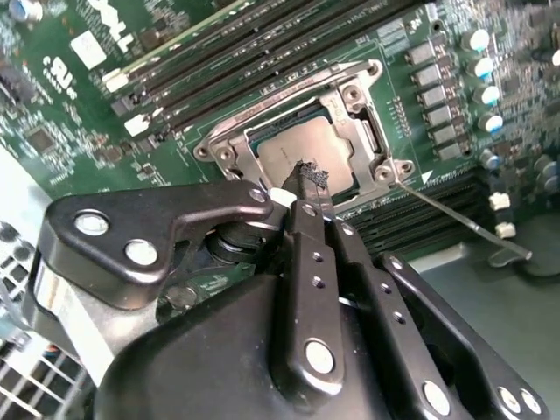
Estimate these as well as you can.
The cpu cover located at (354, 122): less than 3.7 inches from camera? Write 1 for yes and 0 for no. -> 0
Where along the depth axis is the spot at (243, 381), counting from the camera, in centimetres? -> 6 centimetres
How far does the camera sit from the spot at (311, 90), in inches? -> 7 inches
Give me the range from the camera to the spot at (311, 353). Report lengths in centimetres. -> 6 centimetres
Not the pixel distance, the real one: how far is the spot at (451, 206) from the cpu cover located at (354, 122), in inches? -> 3 inches
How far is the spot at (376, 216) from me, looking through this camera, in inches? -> 8 inches
